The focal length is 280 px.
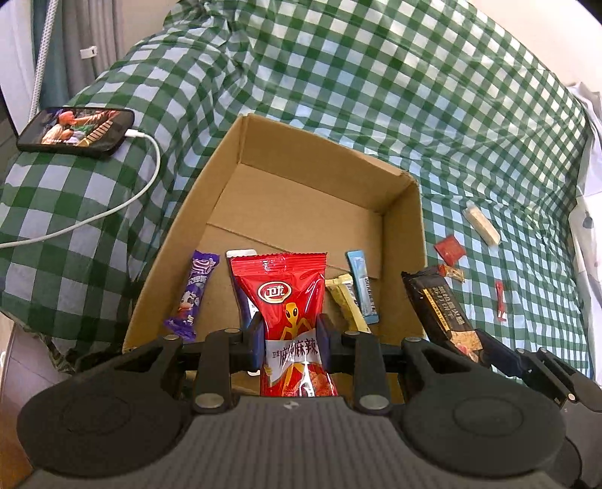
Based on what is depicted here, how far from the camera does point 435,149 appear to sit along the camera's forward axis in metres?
0.608

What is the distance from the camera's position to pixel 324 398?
6.1 cm

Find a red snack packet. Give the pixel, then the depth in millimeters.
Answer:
(287, 296), 151 millimeters

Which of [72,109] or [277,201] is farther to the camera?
[277,201]

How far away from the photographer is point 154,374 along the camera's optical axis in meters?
0.066

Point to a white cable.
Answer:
(124, 203)

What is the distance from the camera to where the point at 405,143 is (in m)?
0.593

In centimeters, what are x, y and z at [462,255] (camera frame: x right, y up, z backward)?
(35.5, -0.8, -51.0)

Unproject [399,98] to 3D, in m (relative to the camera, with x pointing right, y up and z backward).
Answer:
(0.250, 0.361, -0.558)

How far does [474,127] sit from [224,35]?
64.5 centimetres

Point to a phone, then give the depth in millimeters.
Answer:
(76,129), 227 millimeters

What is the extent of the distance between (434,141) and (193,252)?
61.4 cm

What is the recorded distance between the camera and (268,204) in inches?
16.46

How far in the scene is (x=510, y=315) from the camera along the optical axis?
18.46 inches

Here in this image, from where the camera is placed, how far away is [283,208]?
422 millimetres

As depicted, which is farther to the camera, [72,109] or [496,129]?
[496,129]

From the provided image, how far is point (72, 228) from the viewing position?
0.658 feet

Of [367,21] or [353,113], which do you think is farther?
[353,113]

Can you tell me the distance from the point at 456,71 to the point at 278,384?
72.9 cm

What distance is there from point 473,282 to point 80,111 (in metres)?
0.721

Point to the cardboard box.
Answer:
(405, 240)
